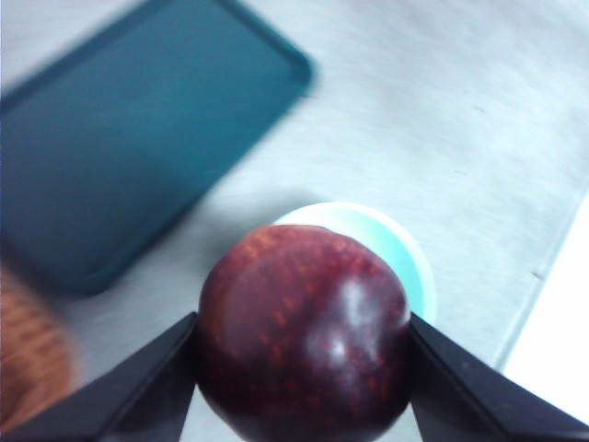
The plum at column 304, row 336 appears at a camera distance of 0.090 metres.
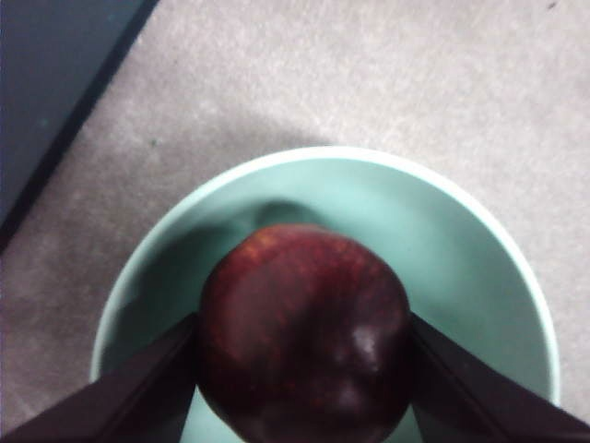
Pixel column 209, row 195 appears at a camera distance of 0.117 metres.
